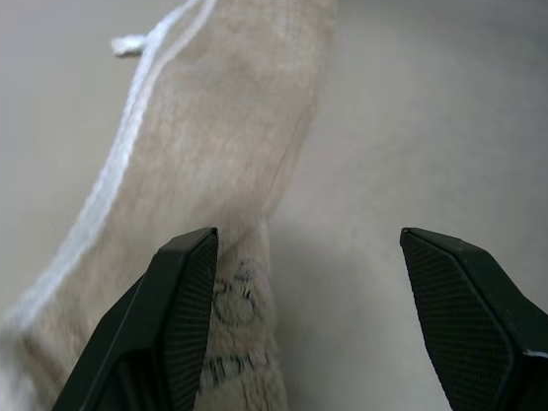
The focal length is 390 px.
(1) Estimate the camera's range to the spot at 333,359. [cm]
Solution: 12.8 cm.
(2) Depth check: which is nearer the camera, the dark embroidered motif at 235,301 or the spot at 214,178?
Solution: The dark embroidered motif at 235,301.
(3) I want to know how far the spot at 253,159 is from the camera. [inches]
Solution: 6.3 in.
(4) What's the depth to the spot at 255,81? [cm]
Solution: 18.4 cm.
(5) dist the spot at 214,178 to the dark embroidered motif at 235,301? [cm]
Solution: 4.9 cm.
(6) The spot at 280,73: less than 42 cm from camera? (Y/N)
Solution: Y.
